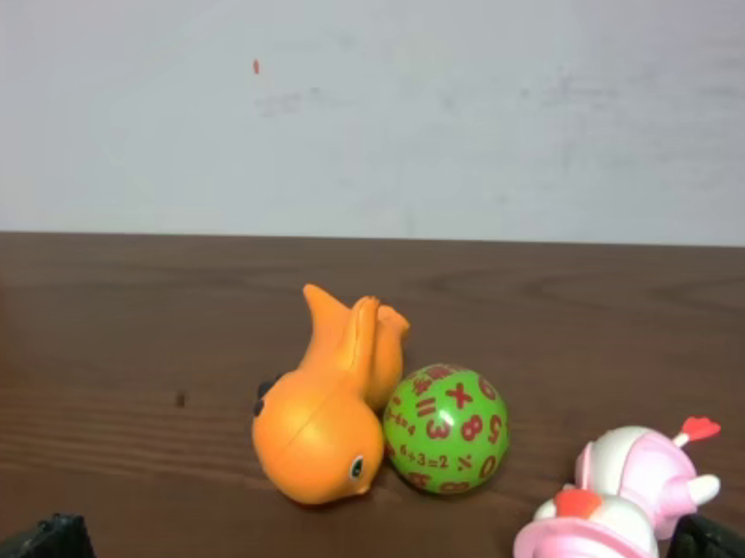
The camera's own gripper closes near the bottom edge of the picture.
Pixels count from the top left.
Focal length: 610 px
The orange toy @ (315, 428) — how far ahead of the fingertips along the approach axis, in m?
About 0.174 meters.
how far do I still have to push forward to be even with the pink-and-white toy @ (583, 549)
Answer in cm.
11.1 centimeters forward.
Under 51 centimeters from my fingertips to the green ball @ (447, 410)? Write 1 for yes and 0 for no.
1
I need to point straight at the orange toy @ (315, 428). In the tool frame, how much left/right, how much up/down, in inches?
The sideways and vertical offset from the gripper's axis to the orange toy @ (315, 428) is 1.0 inches to the left and 3.9 inches down.
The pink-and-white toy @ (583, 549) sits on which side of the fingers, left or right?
Going by the photo, right.
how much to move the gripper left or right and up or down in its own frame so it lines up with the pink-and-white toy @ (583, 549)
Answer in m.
In the gripper's own frame, pointing the fingers straight at the pink-and-white toy @ (583, 549) calls for a shift of 0.088 meters to the right and 0.115 meters down.
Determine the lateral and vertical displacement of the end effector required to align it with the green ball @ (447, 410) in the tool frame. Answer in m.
The alignment correction needed for the green ball @ (447, 410) in the gripper frame is 0.039 meters to the right and 0.092 meters down.
